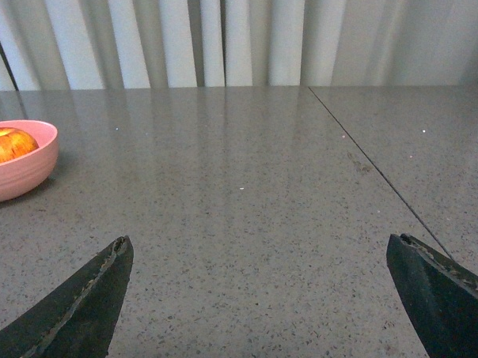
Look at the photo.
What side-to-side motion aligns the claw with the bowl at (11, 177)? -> Left: 20.9 cm
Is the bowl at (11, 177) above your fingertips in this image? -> Yes
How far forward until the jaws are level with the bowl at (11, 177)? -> 17.5 cm
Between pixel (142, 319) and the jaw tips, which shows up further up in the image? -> The jaw tips
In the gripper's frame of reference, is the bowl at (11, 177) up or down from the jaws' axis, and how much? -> Down: 8.1 cm
